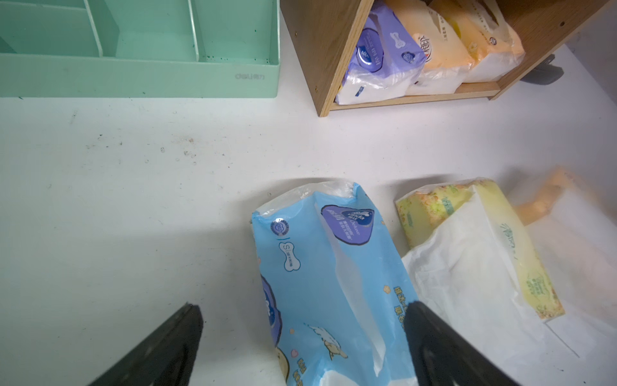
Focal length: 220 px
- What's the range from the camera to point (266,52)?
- Maybe 28.1 cm.
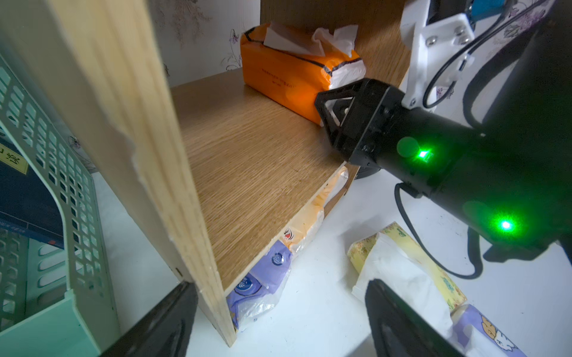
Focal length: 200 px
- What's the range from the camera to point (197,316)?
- Maybe 26.1 cm.
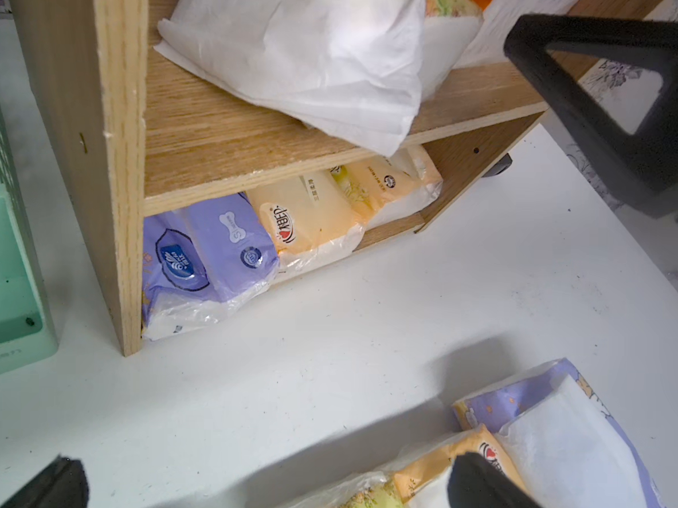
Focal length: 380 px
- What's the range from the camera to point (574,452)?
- Maybe 29.4 cm.
